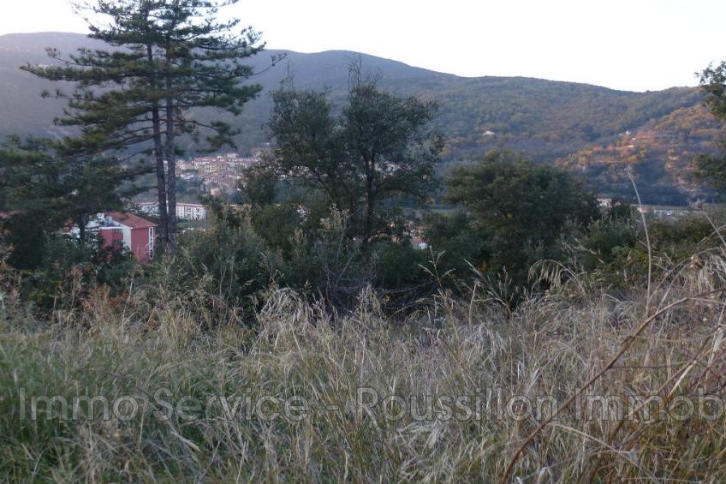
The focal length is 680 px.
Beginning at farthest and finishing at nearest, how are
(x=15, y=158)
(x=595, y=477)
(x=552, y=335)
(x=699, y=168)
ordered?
(x=15, y=158)
(x=699, y=168)
(x=552, y=335)
(x=595, y=477)

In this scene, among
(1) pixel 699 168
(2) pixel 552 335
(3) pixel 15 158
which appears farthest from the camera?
(3) pixel 15 158

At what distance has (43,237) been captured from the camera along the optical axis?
70.4 feet

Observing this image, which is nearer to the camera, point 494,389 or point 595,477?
point 595,477

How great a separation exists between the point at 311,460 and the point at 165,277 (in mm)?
5241

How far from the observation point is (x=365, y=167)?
20.4m

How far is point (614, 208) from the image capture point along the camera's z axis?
66.7ft

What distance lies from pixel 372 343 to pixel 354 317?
710 millimetres

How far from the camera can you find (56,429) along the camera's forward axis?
228 centimetres

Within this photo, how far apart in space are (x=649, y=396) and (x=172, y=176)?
72.4 feet

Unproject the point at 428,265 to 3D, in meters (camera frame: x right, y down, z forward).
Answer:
(1.27, 0.46, 13.44)

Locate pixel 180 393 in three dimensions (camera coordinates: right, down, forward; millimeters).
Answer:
(-720, 596, 2654)

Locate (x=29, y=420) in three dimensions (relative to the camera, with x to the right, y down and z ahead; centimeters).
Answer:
(-115, 62, 229)

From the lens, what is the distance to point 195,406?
8.41 feet

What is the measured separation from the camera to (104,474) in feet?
6.33

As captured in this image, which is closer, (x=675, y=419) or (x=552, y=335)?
(x=675, y=419)

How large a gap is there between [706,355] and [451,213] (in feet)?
67.9

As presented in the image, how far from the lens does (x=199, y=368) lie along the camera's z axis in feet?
9.55

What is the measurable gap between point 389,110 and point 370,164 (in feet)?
5.66

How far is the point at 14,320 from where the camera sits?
3.17 meters

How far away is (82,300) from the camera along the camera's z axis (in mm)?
4024

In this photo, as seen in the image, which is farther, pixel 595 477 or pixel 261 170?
pixel 261 170

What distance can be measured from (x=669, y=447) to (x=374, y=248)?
14.5m
